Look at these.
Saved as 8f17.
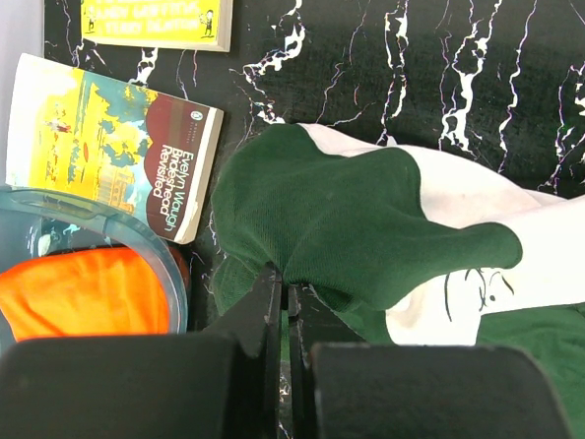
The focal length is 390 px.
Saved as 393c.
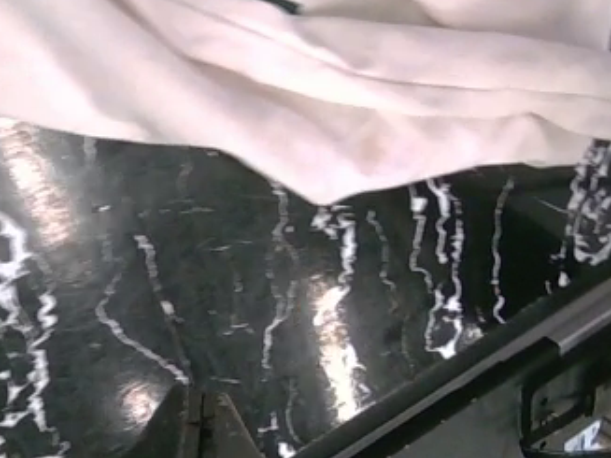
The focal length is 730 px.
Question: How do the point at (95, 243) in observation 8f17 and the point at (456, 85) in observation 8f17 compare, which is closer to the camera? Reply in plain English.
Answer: Going with the point at (456, 85) in observation 8f17.

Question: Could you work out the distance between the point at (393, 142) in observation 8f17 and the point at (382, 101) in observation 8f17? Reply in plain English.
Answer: They're about 36 millimetres apart.

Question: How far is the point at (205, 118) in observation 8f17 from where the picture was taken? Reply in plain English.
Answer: Maybe 336 millimetres.

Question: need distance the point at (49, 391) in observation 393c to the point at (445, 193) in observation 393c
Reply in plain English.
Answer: roughly 198 millimetres

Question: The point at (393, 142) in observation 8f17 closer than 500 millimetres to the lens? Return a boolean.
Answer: true

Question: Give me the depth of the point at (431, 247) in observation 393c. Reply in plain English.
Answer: It's roughly 359 millimetres from the lens.

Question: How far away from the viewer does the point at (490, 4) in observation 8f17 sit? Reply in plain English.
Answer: The depth is 303 millimetres.

